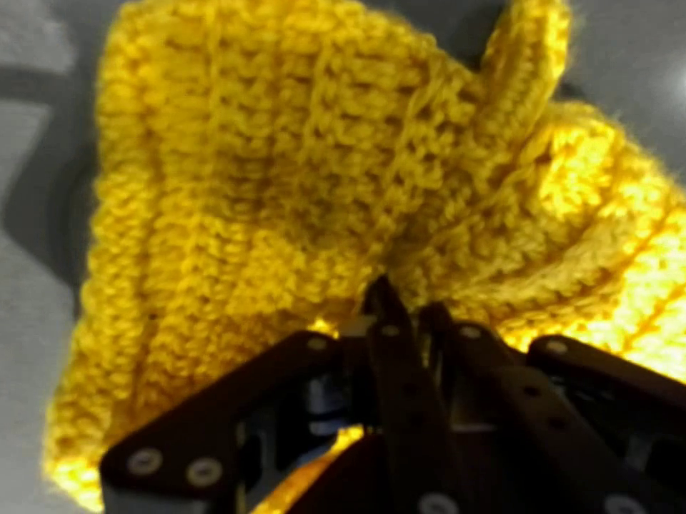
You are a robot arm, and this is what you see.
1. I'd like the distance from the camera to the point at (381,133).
Estimated at 5.6 in.
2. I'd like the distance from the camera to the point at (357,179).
Estimated at 5.8 in.
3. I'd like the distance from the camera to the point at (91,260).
Estimated at 5.6 in.
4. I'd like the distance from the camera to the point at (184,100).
Estimated at 5.3 in.
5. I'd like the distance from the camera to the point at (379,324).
Estimated at 5.3 in.
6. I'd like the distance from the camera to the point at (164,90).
Estimated at 5.2 in.
